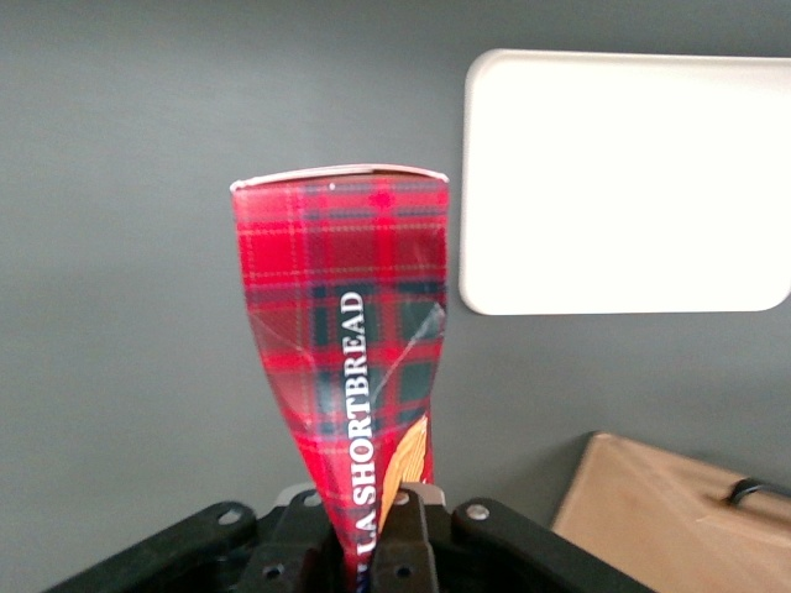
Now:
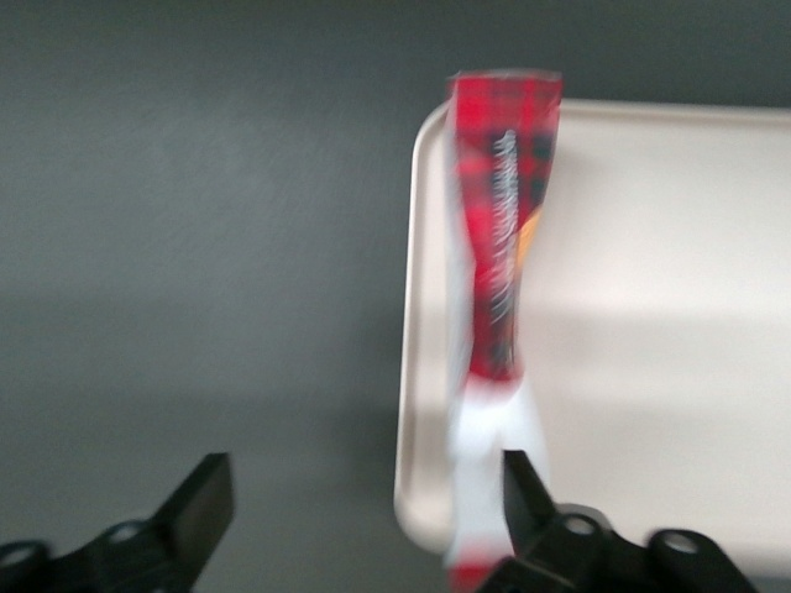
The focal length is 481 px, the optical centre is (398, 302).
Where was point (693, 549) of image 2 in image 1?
on the gripper
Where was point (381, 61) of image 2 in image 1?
[449, 25]
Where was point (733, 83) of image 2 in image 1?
[648, 34]
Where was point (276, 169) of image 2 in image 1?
[388, 95]
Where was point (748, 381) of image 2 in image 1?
[660, 210]
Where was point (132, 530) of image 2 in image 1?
on the gripper
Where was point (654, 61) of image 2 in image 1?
[605, 22]
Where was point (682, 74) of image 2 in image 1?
[621, 29]
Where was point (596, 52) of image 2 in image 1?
[572, 17]
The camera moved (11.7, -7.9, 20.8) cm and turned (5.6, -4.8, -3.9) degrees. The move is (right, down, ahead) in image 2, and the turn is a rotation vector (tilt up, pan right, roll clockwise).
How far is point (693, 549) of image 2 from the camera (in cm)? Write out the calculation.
In image 1: it moves with the camera, so can't triangulate
Depth ~ 9.3 cm
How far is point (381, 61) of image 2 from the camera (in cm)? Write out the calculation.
In image 1: (449, 25)
Lens distortion: small
With the camera's turn undone = (449, 25) rotated by (-5.6, 4.8, 3.9) degrees = (503, 86)
Shift in x = 503 - 381 = 122 px
Pixels from centre = 503 - 398 = 105 px
Depth = (focal length * move right - pixels from centre * move ahead) / shift = (481 * 11.7 - 105 * 20.8) / 122 = (5627.7 - 2184) / 122 = 3443.7 / 122 = 28.2 cm
